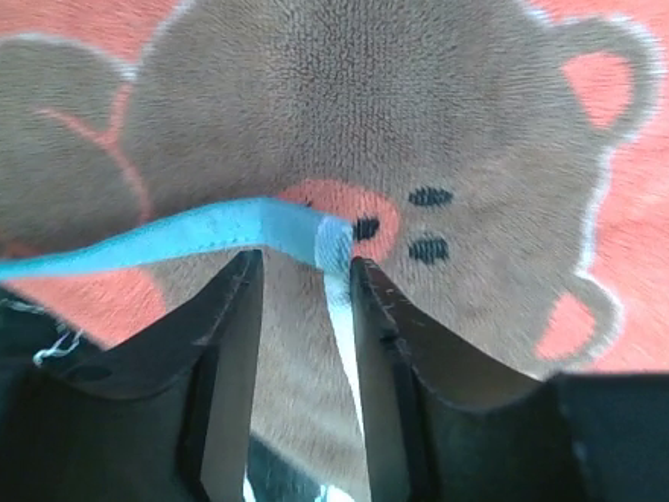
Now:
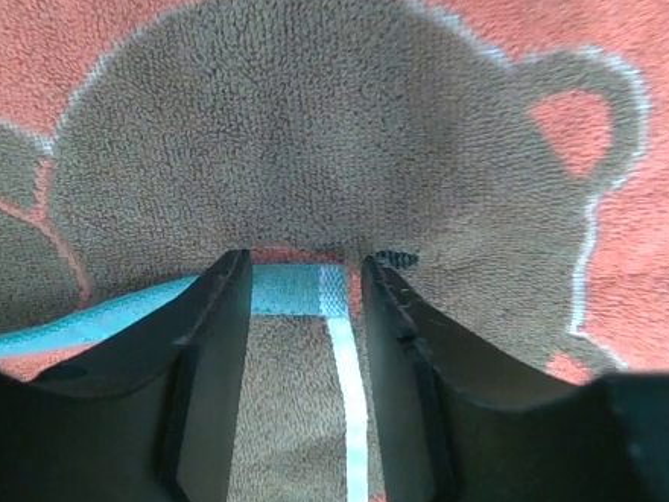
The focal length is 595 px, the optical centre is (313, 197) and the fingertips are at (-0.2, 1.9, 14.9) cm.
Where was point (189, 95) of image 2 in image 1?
[267, 33]
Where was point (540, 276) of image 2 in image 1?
[556, 219]
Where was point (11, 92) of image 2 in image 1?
[102, 18]
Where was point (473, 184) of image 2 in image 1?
[511, 129]
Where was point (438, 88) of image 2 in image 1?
[490, 41]
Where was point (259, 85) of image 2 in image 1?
[331, 29]
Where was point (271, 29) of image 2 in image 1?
out of view
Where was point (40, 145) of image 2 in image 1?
[123, 71]
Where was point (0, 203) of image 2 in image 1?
[77, 124]
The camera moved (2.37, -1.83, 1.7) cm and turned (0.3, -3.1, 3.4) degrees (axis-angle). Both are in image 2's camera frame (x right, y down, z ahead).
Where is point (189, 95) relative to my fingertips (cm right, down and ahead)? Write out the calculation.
Same point in image 1: (267, 33)
Lens distortion: small
With the camera's turn undone = (267, 33) rotated by (-0.3, 3.1, -3.4) degrees = (290, 39)
Shift in x = 290 − 189 = 101 px
Pixels from centre = 290 − 313 = -23 px
Depth = (focal length × move right − pixels from centre × move ahead) / shift = (595 × 2.37 − (-23) × 1.7) / 101 = (1410.15 − (-39.1)) / 101 = 1449.25 / 101 = 14.3 cm
Right of the camera = (x − centre x) × depth / focal length = (189 − 313) × 14.3 / 595 = -3.0 cm
Down from the camera = (y − centre y) × depth / focal length = (95 − 197) × 14.3 / 595 = -2.5 cm
From the fingertips = (right, down, depth) − fingertips = (-3.0, -2.5, 14.3) − (-0.2, 1.9, 14.9) = (-2.8, -4.4, -0.6) cm
Between the fingers? no
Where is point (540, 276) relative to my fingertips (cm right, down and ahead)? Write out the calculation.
Same point in image 1: (556, 219)
Lens distortion: small
With the camera's turn undone = (556, 219) rotated by (-0.3, 3.1, -3.4) degrees = (595, 207)
Shift in y = 207 − 276 = -69 px
Pixels from centre = 207 − 197 = 10 px
Depth = (focal length × move down − pixels from centre × move ahead) / shift = (595 × (-1.83) − 10 × 1.7) / (-69) = (-1088.85 − 17) / (-69) = -1105.85 / (-69) = 16.0 cm
Right of the camera = (x − centre x) × depth / focal length = (540 − 313) × 16.0 / 595 = 6.1 cm
Down from the camera = (y − centre y) × depth / focal length = (276 − 197) × 16.0 / 595 = 2.1 cm
From the fingertips = (right, down, depth) − fingertips = (6.1, 2.1, 16.0) − (-0.2, 1.9, 14.9) = (6.3, 0.2, 1.1) cm
Between the fingers? no
